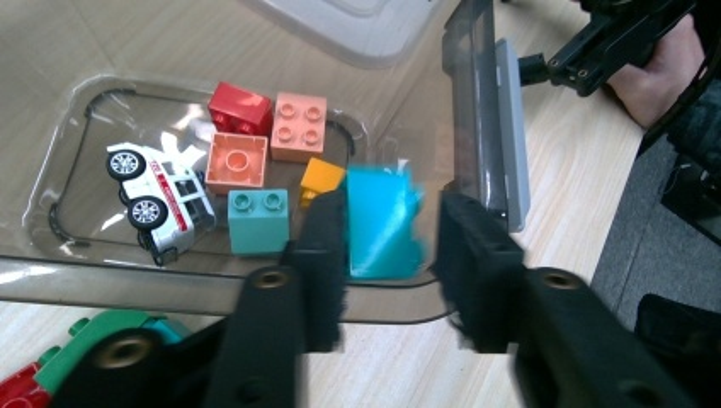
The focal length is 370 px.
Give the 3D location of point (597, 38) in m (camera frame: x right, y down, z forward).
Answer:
(0.162, -0.113, 0.249)

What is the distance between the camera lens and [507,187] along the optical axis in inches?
4.98

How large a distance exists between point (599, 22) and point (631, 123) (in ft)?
0.37

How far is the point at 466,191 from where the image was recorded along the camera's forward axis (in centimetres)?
13.4

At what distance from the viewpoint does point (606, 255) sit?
40.73 inches

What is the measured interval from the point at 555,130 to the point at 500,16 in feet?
0.38

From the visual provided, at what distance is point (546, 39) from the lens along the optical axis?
1.075ft

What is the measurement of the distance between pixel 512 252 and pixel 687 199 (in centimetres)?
139.7

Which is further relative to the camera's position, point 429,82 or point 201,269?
point 201,269

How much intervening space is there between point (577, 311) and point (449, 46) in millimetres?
135

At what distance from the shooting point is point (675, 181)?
111.6 centimetres

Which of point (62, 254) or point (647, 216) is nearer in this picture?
point (62, 254)

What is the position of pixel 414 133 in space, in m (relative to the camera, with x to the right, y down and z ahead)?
(0.029, -0.038, 0.197)

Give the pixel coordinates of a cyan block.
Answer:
(386,223)

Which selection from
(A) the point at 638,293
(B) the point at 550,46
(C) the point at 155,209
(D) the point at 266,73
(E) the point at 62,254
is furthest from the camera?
(A) the point at 638,293

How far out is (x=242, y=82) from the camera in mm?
259

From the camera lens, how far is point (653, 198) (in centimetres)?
112.2

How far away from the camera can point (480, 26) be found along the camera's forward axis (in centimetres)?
14.8
